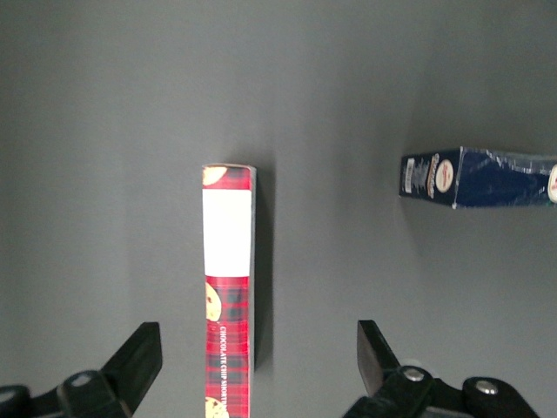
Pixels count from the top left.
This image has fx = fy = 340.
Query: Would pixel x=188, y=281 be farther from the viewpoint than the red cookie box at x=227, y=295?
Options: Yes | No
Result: Yes
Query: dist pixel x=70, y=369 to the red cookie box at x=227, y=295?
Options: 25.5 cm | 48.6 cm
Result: 25.5 cm
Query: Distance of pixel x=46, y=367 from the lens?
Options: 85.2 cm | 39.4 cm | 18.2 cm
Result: 39.4 cm
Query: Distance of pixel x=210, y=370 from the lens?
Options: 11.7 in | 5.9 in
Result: 11.7 in
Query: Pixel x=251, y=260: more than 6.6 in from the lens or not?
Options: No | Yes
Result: Yes
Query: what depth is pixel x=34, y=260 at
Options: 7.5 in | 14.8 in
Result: 14.8 in
